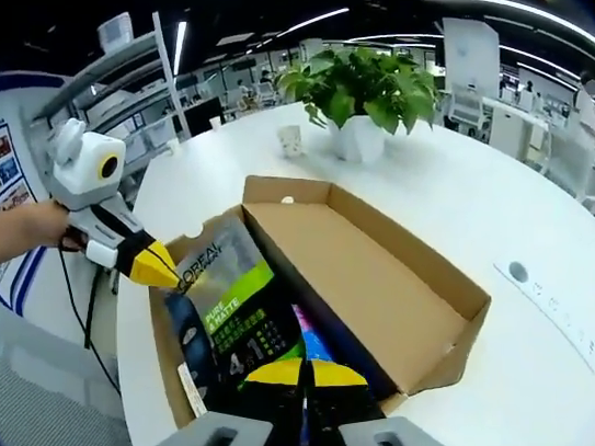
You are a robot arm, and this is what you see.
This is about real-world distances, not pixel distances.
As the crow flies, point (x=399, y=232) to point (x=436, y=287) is 3 in.
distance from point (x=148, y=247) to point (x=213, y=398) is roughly 6 in
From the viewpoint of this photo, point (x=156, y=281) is 7 in away.
